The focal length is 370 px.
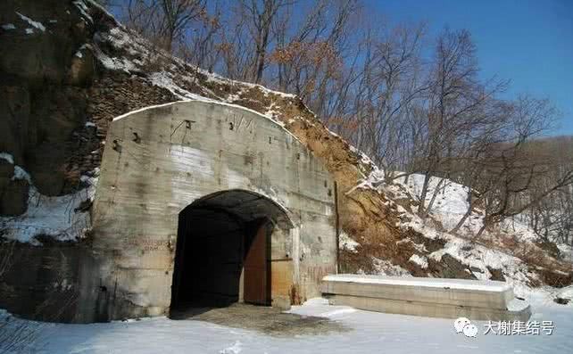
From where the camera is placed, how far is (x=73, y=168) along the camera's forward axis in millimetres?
8039

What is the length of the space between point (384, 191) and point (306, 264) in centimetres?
819

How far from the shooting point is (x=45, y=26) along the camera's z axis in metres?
8.96

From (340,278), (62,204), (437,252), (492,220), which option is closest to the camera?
(62,204)

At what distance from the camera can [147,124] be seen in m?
7.92

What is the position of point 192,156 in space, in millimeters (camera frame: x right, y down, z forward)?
(-2111, -460, 8391)

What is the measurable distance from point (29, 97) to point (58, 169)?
177 cm

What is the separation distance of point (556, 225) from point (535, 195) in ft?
30.4

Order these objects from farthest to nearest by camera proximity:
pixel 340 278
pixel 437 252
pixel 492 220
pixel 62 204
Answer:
1. pixel 492 220
2. pixel 437 252
3. pixel 340 278
4. pixel 62 204

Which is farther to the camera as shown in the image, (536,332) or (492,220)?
(492,220)

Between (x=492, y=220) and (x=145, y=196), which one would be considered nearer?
(x=145, y=196)

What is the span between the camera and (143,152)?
772cm

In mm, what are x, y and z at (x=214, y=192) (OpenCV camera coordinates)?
(-1643, 347, 8555)

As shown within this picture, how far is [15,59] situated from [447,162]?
56.0 feet

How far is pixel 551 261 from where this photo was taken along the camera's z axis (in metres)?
16.0

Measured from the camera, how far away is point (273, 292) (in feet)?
33.4

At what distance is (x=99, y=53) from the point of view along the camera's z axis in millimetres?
11477

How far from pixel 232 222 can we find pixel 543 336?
26.3 feet

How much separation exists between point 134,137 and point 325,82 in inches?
680

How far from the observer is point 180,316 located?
8.83 m

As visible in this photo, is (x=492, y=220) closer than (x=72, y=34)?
No

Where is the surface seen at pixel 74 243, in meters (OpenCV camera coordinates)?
(-3.74, 1.18, 6.60)

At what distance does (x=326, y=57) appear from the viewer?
22953 mm
